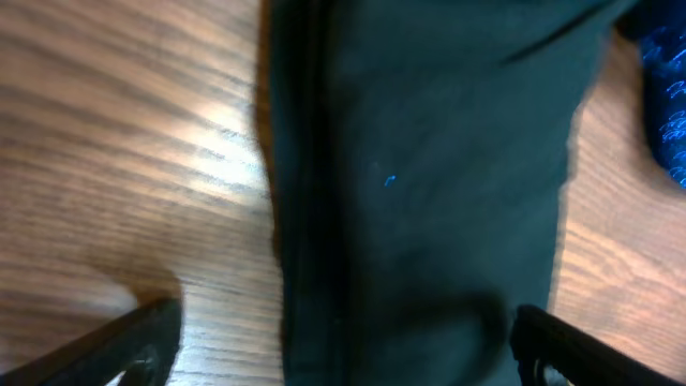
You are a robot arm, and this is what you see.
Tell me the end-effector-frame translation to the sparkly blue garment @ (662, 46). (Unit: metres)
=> 0.132 m right, then 0.064 m up, then 0.084 m forward
